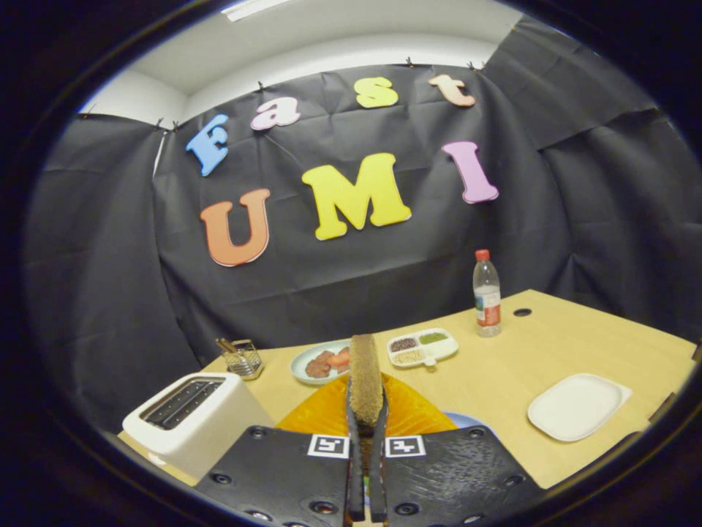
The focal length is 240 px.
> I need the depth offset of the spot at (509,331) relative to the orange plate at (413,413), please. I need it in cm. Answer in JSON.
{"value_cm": 35.8}
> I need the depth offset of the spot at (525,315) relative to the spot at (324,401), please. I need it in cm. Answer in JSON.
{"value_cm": 37.9}
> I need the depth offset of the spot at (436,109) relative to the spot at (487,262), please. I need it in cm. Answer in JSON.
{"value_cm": 31.1}
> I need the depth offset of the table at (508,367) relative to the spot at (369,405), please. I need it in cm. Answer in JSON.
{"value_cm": 22.6}
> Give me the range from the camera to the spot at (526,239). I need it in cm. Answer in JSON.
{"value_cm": 77.0}
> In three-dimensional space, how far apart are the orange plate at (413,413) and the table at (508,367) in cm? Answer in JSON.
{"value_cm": 37.3}
